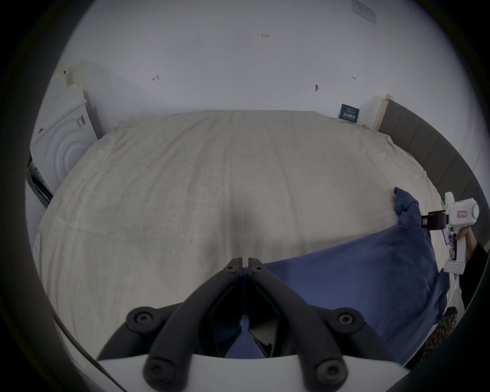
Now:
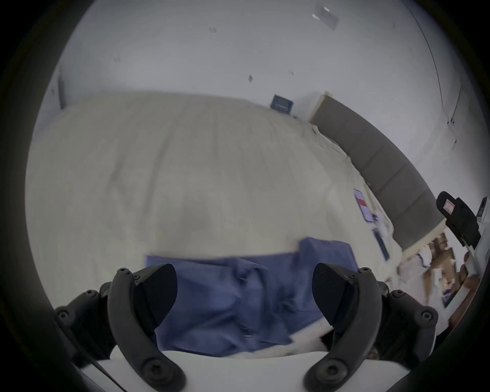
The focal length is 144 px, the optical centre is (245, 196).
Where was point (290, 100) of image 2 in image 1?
[356, 108]
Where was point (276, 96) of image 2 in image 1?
[343, 105]
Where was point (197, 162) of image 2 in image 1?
[342, 226]
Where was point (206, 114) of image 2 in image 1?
[300, 140]
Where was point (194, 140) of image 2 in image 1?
[319, 187]
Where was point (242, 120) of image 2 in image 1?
[337, 143]
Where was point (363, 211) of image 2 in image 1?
[445, 236]
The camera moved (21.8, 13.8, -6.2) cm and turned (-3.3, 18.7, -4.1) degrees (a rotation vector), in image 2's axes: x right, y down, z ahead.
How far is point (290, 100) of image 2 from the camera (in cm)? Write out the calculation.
Match in image 1: (356, 108)
Lens distortion: too large to triangulate
Depth by eye ≈ 95.8 cm
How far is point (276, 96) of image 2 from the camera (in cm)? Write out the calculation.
Match in image 1: (343, 105)
Lens distortion: too large to triangulate
Depth by eye ≈ 92.2 cm
